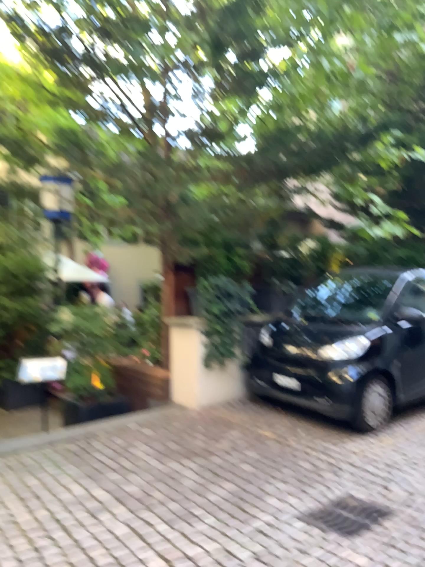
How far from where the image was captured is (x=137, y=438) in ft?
13.2

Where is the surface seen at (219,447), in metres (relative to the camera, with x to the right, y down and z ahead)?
(0.06, 1.40, 3.93)

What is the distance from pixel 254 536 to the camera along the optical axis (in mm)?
2645

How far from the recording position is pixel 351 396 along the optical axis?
422 centimetres

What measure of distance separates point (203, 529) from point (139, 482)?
29.6 inches

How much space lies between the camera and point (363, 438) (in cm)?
410

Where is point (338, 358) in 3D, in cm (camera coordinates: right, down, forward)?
(116, 75, 436)

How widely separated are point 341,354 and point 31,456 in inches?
109

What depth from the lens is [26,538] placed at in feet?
8.29

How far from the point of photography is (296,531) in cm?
269

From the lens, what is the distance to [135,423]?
14.0 feet

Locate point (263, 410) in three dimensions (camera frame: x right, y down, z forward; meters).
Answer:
(0.52, 1.32, 4.75)

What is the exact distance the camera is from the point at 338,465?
3.63 m

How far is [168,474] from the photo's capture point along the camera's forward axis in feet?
11.4

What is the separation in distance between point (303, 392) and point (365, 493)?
4.43 ft
